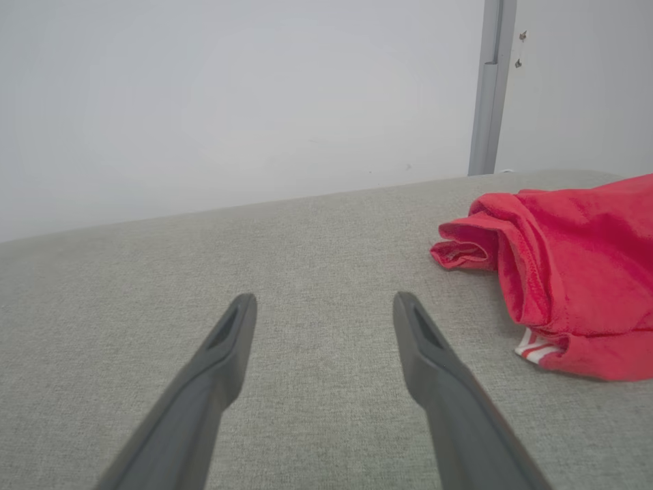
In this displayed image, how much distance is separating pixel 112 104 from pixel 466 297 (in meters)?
0.603

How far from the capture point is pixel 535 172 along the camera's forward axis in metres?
0.425

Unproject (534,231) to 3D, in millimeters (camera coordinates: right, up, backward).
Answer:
(140, 9, -227)

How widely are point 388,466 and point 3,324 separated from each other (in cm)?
37.0

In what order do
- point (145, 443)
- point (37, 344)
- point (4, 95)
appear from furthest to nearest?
point (4, 95), point (37, 344), point (145, 443)

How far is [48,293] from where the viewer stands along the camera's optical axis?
33.2 centimetres

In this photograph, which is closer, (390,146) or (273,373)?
(273,373)

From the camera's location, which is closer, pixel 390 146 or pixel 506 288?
pixel 506 288

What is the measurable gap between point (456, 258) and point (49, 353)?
33.7cm

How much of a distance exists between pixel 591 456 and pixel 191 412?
190mm

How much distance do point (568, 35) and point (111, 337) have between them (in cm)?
78.9

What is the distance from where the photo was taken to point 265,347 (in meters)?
0.231

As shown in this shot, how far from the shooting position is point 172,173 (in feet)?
1.980

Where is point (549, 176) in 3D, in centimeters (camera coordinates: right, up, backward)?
(27.1, 8.3, -40.9)

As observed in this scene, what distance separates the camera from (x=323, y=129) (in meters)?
0.576

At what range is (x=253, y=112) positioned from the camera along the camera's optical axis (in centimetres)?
55.6

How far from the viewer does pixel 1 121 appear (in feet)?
1.758

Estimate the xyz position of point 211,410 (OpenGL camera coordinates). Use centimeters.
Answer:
(-2.5, -3.6, -7.2)

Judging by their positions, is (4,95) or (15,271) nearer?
(15,271)

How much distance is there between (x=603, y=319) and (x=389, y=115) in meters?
0.464

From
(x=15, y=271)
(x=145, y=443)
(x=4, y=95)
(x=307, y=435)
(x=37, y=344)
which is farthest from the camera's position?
(x=4, y=95)

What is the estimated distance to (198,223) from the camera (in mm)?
409

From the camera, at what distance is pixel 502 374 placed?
0.641 feet
